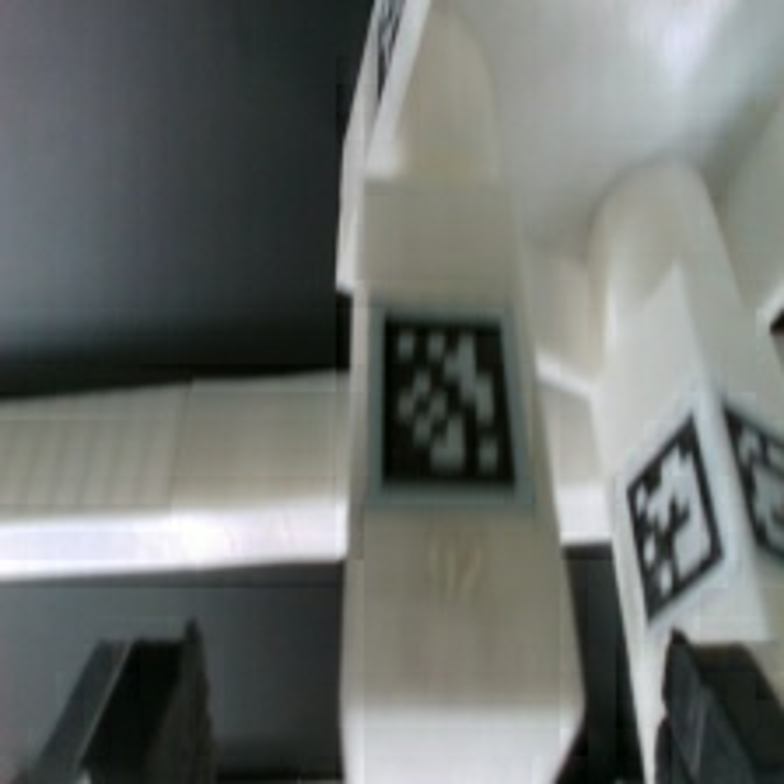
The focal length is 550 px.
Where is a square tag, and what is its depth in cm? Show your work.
Position in the image: (670, 509)
Edges: (636, 525), (711, 509)
Span in pixels = √((711 − 636)² + (525 − 509)²) = 77 px
True span ≈ 1.6 cm
Depth = focal length × true span / span in pixels = 550 × 1.6 / 77 = 11.4 cm
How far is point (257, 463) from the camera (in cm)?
17.7
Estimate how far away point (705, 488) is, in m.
0.112
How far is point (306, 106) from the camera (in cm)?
14.4
